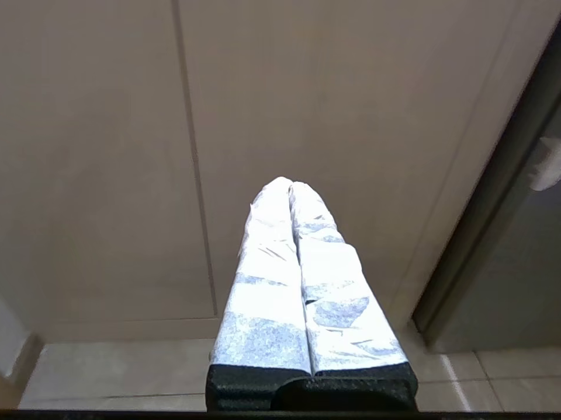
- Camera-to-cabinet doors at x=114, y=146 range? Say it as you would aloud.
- Sixty-two centimetres.
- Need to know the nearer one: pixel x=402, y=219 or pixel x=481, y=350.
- Pixel x=402, y=219.
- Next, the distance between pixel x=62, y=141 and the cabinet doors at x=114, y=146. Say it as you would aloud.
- Eight centimetres.
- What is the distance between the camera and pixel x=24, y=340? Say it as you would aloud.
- Ninety-eight centimetres.
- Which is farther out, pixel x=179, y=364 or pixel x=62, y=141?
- Pixel x=179, y=364.
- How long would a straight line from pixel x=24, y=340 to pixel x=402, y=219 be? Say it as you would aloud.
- One hundred one centimetres.
